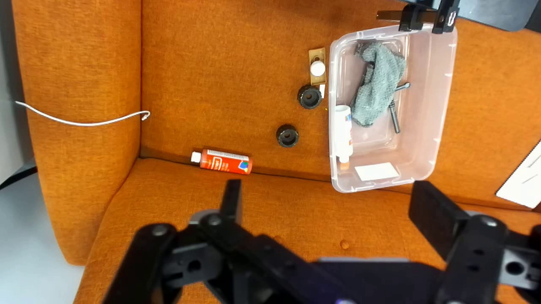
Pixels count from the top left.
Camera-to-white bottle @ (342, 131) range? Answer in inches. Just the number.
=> 31.6
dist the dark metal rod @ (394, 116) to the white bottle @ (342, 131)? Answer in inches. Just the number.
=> 6.4
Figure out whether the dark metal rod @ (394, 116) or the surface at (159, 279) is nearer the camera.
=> surface at (159, 279)
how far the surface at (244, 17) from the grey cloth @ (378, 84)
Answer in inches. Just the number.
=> 14.3
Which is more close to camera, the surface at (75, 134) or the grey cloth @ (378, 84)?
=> surface at (75, 134)
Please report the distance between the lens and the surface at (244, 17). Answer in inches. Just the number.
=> 28.5
